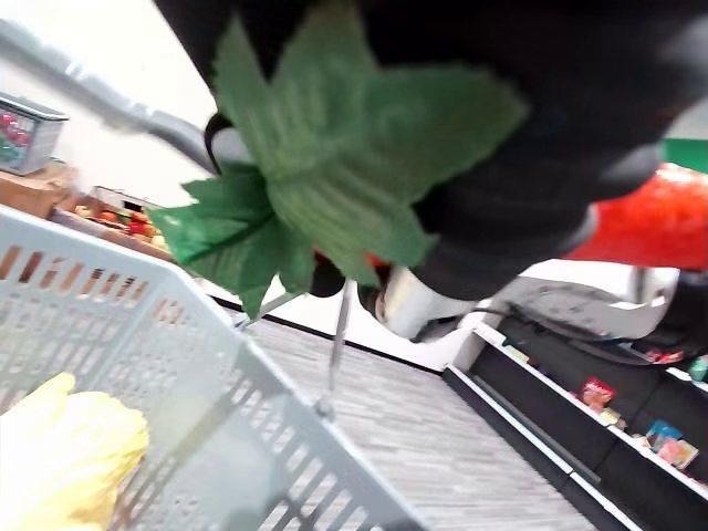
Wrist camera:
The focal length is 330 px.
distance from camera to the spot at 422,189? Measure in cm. 7.7 centimeters
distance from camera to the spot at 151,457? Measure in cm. 26.9 centimeters
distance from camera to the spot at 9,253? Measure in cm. 23.0 centimeters
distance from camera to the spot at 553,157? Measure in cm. 6.6 centimeters
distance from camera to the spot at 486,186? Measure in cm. 7.4 centimeters
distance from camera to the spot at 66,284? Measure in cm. 27.2 centimeters
